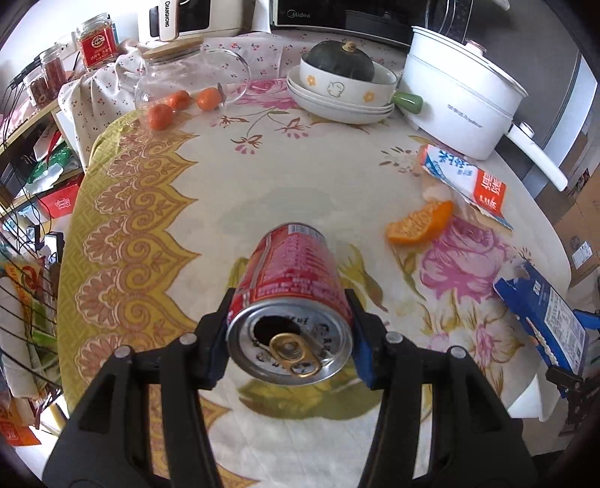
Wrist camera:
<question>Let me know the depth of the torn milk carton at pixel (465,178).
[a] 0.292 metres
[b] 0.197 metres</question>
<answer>b</answer>
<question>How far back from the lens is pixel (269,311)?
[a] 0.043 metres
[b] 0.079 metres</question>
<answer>b</answer>
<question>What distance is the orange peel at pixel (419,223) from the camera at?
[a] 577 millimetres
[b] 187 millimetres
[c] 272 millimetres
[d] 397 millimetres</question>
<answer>b</answer>
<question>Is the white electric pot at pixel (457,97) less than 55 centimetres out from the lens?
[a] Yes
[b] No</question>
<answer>a</answer>
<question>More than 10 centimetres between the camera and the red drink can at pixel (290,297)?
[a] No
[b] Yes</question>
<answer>a</answer>
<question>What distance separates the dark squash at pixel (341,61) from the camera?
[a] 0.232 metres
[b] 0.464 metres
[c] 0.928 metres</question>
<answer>a</answer>
